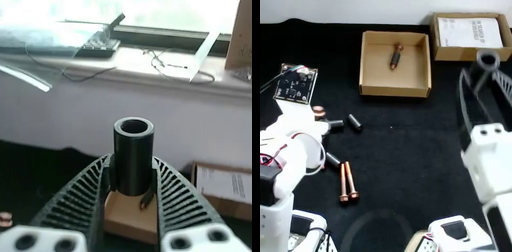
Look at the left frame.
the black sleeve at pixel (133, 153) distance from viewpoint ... 117 millimeters.
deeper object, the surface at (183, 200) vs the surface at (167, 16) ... The surface at (167, 16).
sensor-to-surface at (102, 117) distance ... 638 millimeters.
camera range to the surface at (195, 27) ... 659 millimeters.
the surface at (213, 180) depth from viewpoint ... 562 millimeters.
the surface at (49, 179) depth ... 616 millimeters.
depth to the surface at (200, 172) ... 585 millimeters.
